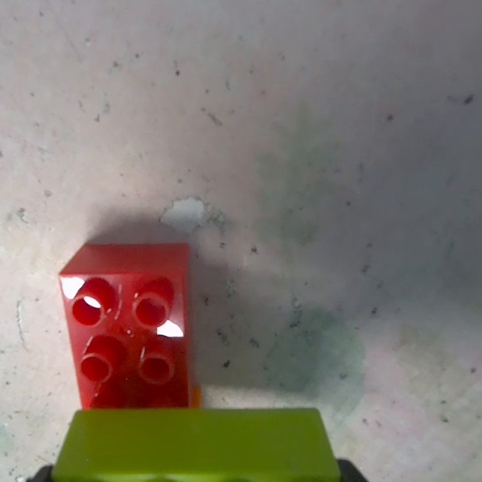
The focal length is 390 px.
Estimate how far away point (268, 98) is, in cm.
10.0
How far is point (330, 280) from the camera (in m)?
0.116
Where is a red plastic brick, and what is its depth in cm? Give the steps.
Pixel: (124, 284)
Opposite edges: (69, 330), (187, 322)
Size in the image = √((187 − 69)² + (330 − 322)²) = 118 px
Real size ≈ 3.0 cm
Depth = focal length × real size / size in the image = 390 × 3.0 / 118 = 9.9 cm
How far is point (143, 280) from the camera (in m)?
0.095
